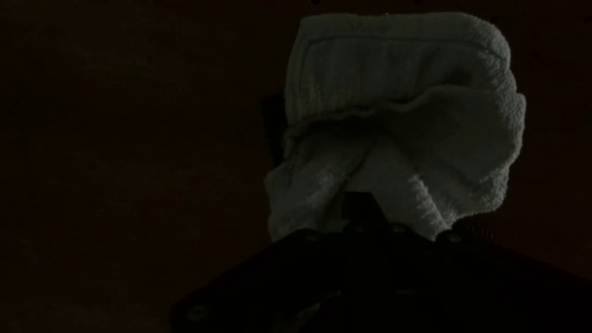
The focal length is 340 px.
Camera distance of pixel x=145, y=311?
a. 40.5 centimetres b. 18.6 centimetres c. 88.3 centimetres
a
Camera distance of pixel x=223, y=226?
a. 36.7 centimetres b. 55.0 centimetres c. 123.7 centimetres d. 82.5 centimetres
a
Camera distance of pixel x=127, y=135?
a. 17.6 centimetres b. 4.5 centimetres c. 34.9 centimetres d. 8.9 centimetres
c
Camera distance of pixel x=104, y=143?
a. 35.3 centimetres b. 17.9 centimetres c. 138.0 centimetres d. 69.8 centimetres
a
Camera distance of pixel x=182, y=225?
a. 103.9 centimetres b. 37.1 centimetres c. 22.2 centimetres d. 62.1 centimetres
b
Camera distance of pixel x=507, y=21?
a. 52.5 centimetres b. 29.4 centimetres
b
